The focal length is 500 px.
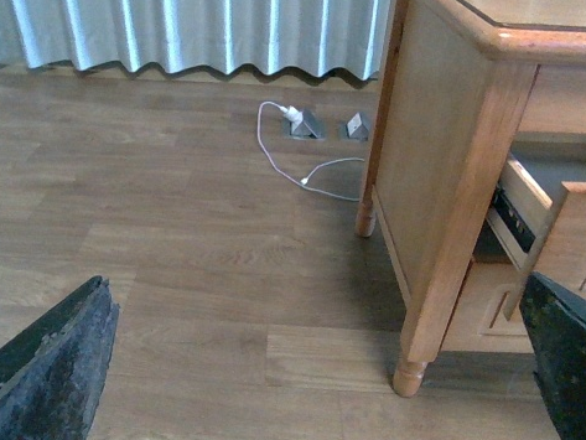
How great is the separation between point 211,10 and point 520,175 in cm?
137.2

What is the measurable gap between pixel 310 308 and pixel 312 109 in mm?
864

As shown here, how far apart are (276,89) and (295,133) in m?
0.35

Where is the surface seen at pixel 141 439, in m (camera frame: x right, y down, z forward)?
(-0.199, 0.288, 0.648)

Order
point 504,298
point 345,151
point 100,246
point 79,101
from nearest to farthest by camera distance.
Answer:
point 504,298
point 100,246
point 345,151
point 79,101

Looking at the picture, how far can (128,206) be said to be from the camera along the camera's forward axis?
3.540ft

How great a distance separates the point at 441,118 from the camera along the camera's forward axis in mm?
553

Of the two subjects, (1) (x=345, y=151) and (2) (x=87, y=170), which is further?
(1) (x=345, y=151)

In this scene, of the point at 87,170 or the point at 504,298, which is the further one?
the point at 87,170

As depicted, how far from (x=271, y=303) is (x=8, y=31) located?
1435mm

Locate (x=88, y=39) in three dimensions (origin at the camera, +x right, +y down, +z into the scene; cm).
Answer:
(-70.3, -62.2, 162.9)

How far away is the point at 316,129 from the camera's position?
4.673ft

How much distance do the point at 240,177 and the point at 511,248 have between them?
0.81 m

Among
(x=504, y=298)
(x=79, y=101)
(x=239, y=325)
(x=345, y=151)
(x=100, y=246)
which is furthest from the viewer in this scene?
(x=79, y=101)

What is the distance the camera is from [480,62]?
43.9cm

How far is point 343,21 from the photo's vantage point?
1642 millimetres

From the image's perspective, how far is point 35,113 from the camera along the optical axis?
144.8cm

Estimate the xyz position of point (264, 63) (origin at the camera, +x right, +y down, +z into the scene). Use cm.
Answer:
(-10.0, -54.5, 170.0)

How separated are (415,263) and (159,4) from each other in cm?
130.8

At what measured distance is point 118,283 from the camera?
884mm

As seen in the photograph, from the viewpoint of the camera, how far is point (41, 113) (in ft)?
4.76

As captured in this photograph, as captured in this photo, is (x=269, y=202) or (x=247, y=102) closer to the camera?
(x=269, y=202)

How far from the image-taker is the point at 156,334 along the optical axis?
0.79 meters
